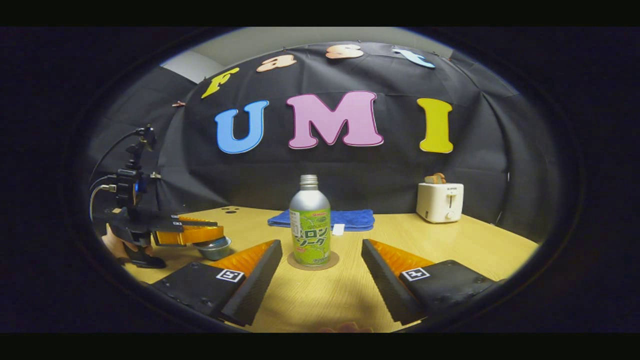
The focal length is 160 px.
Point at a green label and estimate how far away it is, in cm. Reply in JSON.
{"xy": [310, 230], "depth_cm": 23.2}
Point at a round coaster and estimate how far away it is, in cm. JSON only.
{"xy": [294, 263], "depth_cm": 26.3}
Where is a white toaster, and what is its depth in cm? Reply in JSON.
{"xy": [440, 202], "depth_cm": 38.5}
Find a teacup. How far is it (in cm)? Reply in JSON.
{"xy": [215, 248], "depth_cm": 21.5}
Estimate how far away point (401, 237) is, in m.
0.36
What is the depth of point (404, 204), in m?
0.58
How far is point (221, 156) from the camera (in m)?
0.67
